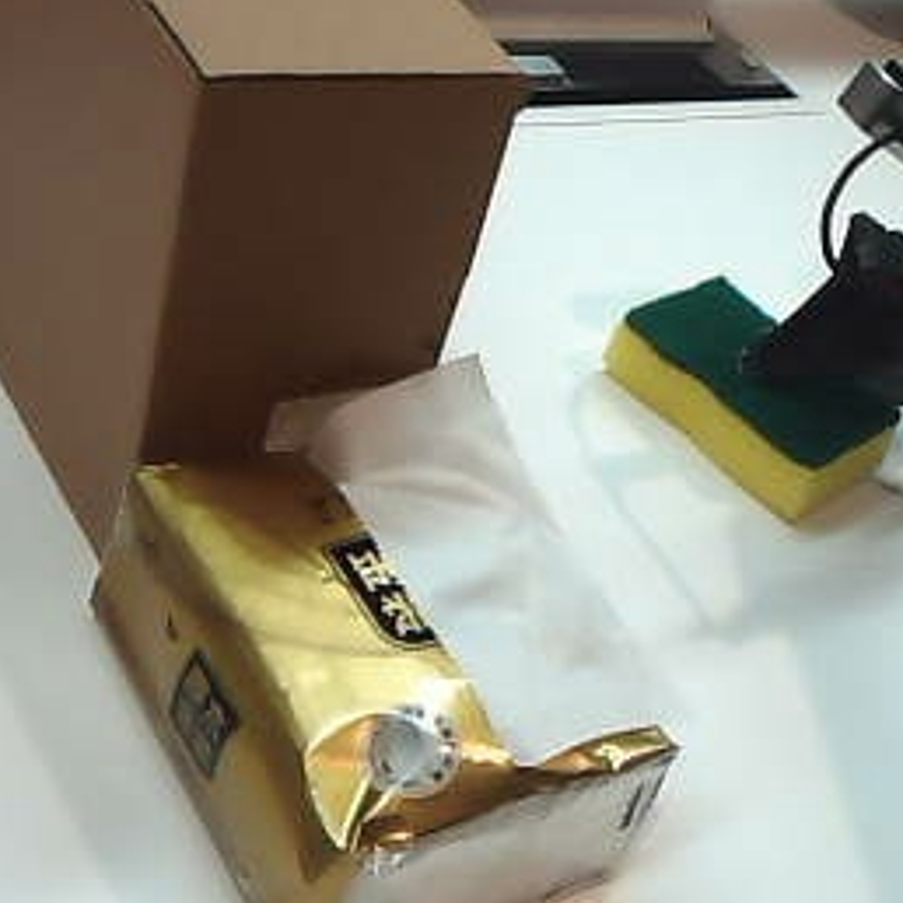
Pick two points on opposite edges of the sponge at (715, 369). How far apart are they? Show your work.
Physical span ≈ 11.1 cm
Opposite edges: (638, 308), (857, 482)
Span in the image = √((857 - 638)² + (482 - 308)²) = 280 px
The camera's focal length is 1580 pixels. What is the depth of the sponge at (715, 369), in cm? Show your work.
Depth = focal length · physical span / span in the image = 1580 · 11.1 / 280 = 62.6 cm
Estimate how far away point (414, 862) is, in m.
0.371
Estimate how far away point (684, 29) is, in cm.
94.6
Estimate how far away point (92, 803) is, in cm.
40.7
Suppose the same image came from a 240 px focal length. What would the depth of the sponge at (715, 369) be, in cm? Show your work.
Depth = focal length · physical span / span in the image = 240 · 11.1 / 280 = 9.5 cm
